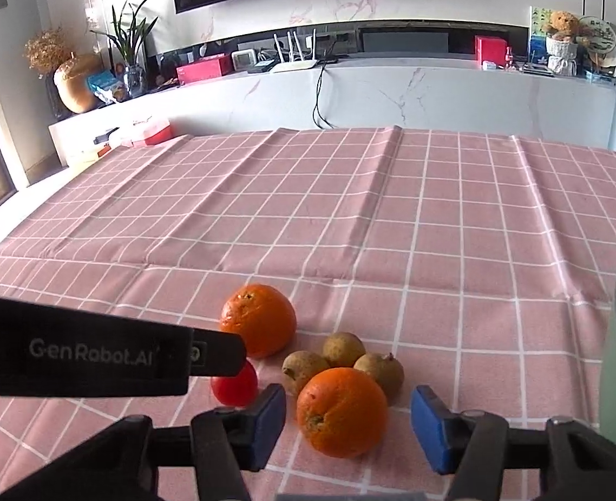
For my depth test, please say which of the surface at <31, 102> and the surface at <37, 443> is the farther object.
Answer: surface at <31, 102>
For my depth test, please say which of the surface at <194, 37> and the surface at <328, 430> is the farther object.
Answer: surface at <194, 37>
For my depth test, please say which of the surface at <246, 168> and the surface at <583, 216> is the farther object.
Answer: surface at <246, 168>
Distance from the surface at <37, 443> to the surface at <246, 168> in inches? Leave out the unit.
Answer: 15.3
What's the camera depth reading for the surface at <78, 152> in inches? Leave out the unit.
Answer: 86.9
